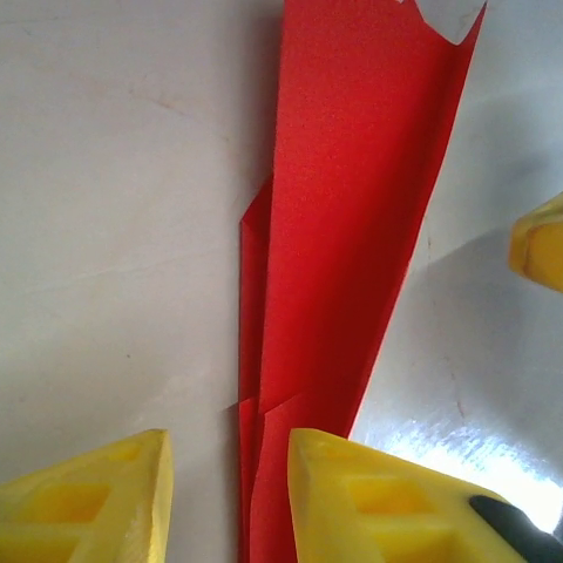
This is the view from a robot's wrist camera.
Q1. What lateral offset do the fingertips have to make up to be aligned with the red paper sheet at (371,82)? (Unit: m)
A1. right by 0.041 metres

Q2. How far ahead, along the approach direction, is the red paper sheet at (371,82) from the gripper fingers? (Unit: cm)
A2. about 7.7 centimetres

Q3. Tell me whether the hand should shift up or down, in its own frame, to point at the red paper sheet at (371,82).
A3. up

